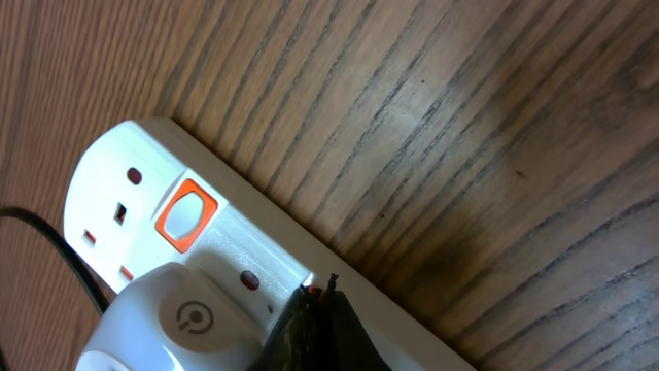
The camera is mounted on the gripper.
In terms of distance to the camera, which is greater: the spot at pixel [54, 343] or the spot at pixel [517, 198]?
A) the spot at pixel [54, 343] B) the spot at pixel [517, 198]
A

Is the spot at pixel [91, 75] more remote from the camera than the spot at pixel [141, 260]?
A) No B) Yes
B

From this vantage point, how far off is the spot at pixel [372, 236]?
A) 4.4 in B) 8.0 in
A

the depth at the spot at pixel [350, 330]?
A) 2.6 in B) 1.5 in
A

Say the depth of the spot at pixel [285, 96].
A) 1.7 in B) 2.8 in C) 4.5 in D) 1.0 in
C

Estimate the real-world distance between the spot at pixel [54, 343] and the spot at pixel [91, 75].
A) 4.9 in B) 7.1 in C) 3.3 in D) 10.4 in
B

